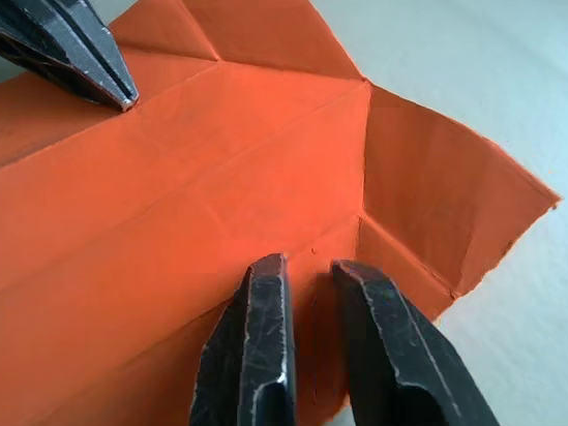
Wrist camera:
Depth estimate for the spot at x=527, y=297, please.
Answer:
Maybe 107 mm.
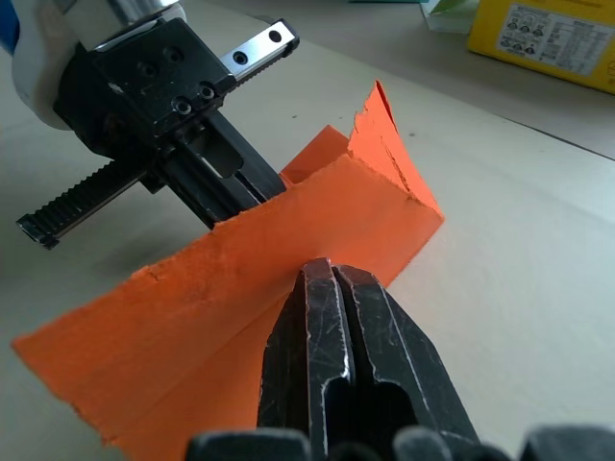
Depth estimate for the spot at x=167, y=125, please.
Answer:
Maybe 120 mm.
